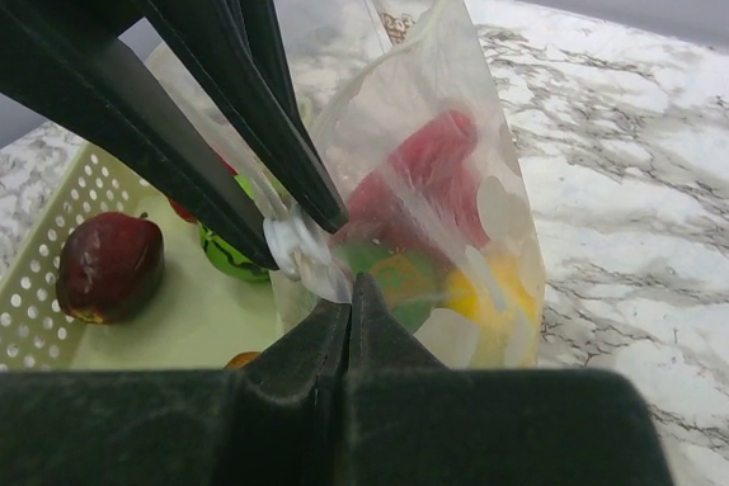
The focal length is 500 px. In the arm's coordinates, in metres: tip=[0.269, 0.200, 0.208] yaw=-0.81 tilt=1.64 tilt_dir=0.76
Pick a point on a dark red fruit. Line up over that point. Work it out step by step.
Dark red fruit: at (112, 258)
Spot straight below the gripper: (418, 482)
Error right in the picture ~ -0.207 m
Error up in the picture ~ 0.141 m
Picture right, in the arm's axes = (cos(yaw), sin(yaw)) = (cos(-0.81), sin(-0.81)) = (0.689, -0.724)
Picture up, in the arm's axes = (-sin(yaw), cos(yaw)) = (0.724, 0.689)
Move = error right * picture right + error up * picture up = -0.207 * (0.689, -0.724) + 0.141 * (0.724, 0.689) = (-0.041, 0.247) m
Goal = tip + move = (0.269, 0.200) + (-0.041, 0.247) = (0.228, 0.447) m
Length of the move = sqrt((-0.041)**2 + 0.247**2) = 0.250 m
Lined up to begin with (within 0.02 m)? 0.250 >= 0.02, so no
